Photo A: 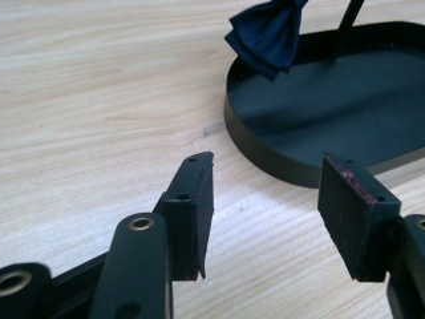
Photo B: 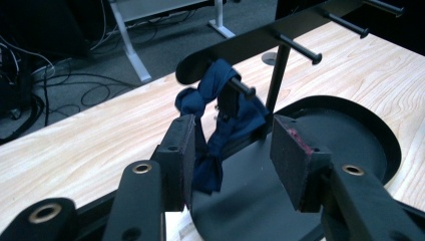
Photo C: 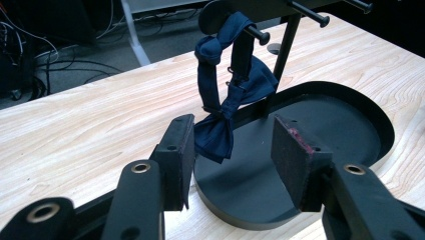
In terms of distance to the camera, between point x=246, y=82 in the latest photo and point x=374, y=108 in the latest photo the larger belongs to point x=374, y=108 in the latest photo.
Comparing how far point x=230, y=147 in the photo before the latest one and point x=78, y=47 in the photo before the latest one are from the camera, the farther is point x=78, y=47 in the photo before the latest one.
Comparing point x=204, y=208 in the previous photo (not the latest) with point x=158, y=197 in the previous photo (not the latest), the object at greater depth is point x=204, y=208 in the previous photo (not the latest).
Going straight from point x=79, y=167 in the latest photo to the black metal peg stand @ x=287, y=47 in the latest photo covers 0.301 m.
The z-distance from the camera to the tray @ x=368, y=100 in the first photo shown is 0.275 m.
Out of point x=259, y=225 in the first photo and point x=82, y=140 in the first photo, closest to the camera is point x=259, y=225 in the first photo.
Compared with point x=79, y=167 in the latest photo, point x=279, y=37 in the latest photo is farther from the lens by 0.224 m.
